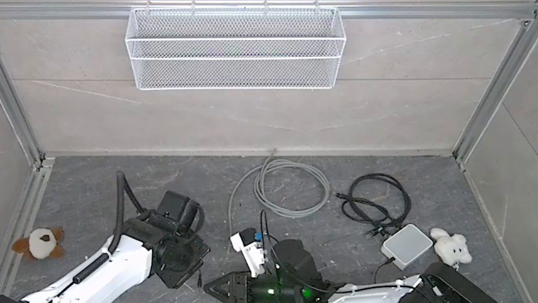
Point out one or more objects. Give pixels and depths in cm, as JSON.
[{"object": "thick black ethernet cable", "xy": [378, 199], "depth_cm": 113.1}, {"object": "grey coiled ethernet cable", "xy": [287, 188], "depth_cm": 116.1}, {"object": "brown white plush toy", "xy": [41, 243], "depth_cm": 101.3}, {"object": "small white plush toy", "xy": [452, 249], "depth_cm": 100.3}, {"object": "white wire mesh basket", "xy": [162, 37], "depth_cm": 94.2}]
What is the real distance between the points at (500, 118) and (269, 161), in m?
0.591
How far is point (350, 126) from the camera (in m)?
1.206
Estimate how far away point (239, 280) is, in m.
0.798
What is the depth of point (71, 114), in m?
1.167
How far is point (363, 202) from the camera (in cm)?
112.7
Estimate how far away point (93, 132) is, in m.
1.216
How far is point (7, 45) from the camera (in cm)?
101.6
